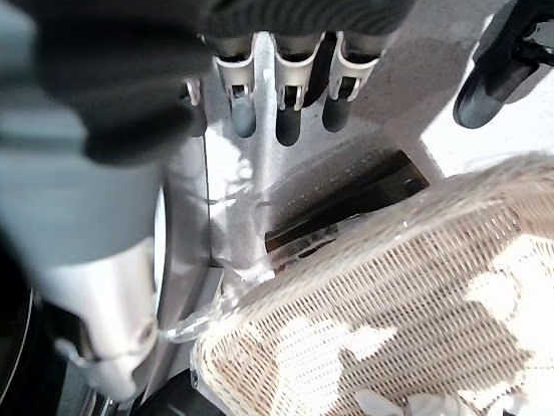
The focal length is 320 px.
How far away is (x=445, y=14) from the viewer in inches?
20.98

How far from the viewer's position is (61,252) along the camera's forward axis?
2.65 inches

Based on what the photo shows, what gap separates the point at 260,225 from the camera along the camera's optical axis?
0.692 meters

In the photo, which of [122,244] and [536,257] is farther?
[536,257]

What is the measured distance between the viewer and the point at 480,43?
0.549m

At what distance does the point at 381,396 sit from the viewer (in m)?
0.384

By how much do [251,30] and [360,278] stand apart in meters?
0.308

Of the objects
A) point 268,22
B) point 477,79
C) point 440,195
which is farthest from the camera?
point 477,79

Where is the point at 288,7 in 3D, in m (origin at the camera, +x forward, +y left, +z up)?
(0.070, -0.002, 0.043)

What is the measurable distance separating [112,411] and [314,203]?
0.481 meters

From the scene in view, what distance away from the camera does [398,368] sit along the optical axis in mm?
371

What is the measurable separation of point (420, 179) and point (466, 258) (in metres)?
0.265

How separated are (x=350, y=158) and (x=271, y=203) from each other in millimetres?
179

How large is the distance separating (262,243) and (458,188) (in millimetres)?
511

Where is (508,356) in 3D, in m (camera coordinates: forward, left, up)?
(0.351, -0.239, -0.154)

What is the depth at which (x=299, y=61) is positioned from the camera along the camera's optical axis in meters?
0.136

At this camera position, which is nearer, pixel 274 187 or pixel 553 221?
pixel 553 221

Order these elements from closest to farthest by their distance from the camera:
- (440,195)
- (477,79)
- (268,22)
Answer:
(268,22) → (440,195) → (477,79)

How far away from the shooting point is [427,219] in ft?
0.765

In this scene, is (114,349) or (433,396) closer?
(114,349)

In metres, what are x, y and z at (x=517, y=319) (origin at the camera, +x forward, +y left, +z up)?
(0.338, -0.237, -0.110)

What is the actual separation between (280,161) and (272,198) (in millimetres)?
81

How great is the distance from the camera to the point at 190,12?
5.6 cm
